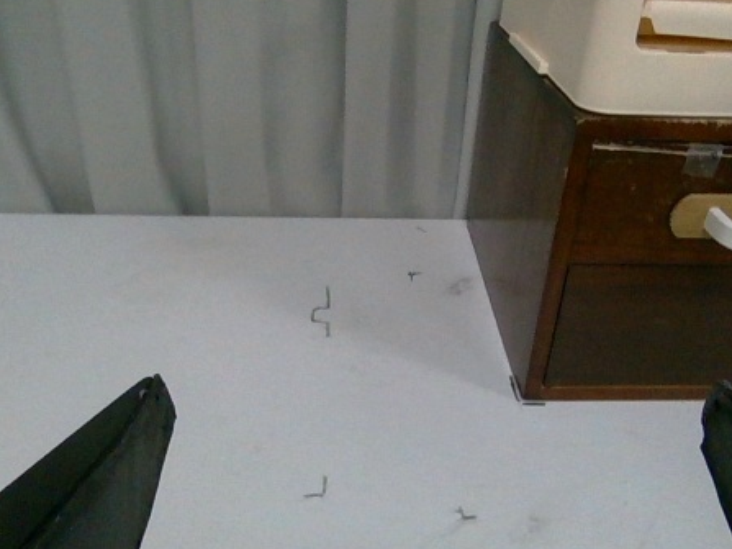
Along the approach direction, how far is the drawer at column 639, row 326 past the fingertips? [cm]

26.9 centimeters or so.

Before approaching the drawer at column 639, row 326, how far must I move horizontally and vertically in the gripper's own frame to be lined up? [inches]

To line the gripper up with the drawer at column 639, row 326 in its own frame, it should move 6.8 inches to the right and 7.5 inches down.

